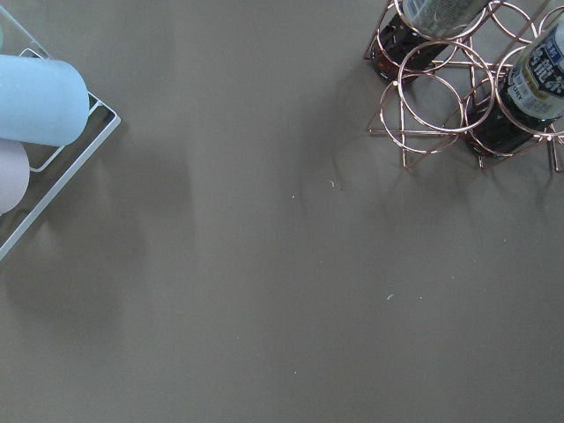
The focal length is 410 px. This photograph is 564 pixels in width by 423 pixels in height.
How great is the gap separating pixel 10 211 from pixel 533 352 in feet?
1.893

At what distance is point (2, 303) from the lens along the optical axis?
16.42 inches

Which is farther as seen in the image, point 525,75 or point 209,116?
point 209,116

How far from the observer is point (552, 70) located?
1.025 feet

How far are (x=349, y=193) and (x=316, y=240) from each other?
64 mm

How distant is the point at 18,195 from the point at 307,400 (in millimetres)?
331

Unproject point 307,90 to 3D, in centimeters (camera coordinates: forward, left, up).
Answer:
(47.0, -2.8, 14.2)

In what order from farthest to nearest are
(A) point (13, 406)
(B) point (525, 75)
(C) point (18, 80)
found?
(A) point (13, 406), (B) point (525, 75), (C) point (18, 80)

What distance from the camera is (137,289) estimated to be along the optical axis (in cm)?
42.6

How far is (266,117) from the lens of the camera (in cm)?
46.3

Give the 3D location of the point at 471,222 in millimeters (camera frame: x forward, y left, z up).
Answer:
(456, -210, -10)

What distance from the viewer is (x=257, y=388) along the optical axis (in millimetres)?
417

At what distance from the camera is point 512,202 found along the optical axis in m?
0.462

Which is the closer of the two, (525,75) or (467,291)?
(525,75)

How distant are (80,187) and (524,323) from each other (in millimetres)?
500

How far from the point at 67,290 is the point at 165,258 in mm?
104

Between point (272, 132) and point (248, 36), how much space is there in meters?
0.120

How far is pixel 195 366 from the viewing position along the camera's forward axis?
1.368 ft

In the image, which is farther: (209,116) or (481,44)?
(481,44)

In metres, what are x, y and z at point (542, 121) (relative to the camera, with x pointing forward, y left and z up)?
(0.365, -0.232, 0.083)

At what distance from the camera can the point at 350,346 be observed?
0.428m

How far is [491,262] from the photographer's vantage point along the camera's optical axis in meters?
0.450

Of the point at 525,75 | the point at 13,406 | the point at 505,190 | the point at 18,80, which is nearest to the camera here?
the point at 18,80
